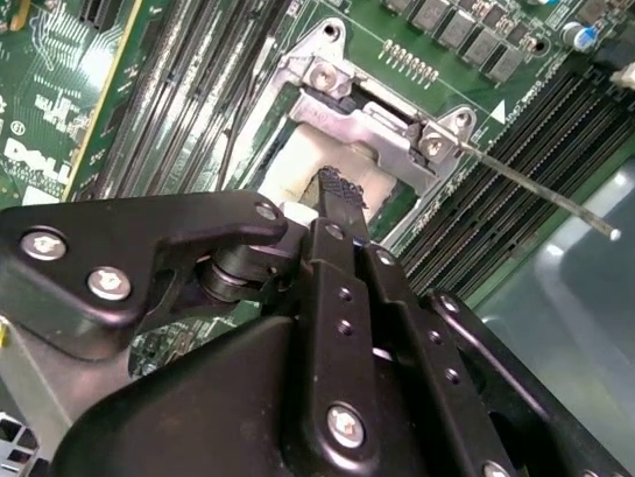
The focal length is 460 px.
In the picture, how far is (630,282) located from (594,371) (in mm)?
33

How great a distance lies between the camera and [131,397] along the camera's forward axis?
2.32 inches

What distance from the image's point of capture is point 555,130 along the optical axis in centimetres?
16.5

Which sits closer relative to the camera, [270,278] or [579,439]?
[579,439]

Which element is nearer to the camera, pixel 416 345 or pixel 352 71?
pixel 416 345

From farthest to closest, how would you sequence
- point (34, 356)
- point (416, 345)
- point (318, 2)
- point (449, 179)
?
point (449, 179), point (318, 2), point (416, 345), point (34, 356)

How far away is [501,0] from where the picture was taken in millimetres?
146

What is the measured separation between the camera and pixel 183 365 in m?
0.068

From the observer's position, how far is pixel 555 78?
6.27 inches

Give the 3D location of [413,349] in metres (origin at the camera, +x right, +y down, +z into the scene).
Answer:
(0.018, 0.021, 0.090)

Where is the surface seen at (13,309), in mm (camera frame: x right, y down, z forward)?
(-45, 10, 65)

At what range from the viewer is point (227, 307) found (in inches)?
4.28

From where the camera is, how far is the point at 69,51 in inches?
5.97

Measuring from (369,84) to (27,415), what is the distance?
0.132 metres

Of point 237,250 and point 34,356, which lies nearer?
point 34,356

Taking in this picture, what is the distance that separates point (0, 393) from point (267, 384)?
1.80 inches

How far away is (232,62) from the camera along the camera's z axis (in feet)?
0.502

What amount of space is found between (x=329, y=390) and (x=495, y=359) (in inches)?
2.21

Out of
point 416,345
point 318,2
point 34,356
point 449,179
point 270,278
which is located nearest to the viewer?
point 34,356

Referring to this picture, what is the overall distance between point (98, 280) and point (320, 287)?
0.135 ft

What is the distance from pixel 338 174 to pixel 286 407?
109mm

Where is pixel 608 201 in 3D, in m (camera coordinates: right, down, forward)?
(0.112, -0.014, 0.182)

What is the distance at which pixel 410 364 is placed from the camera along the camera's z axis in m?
0.088
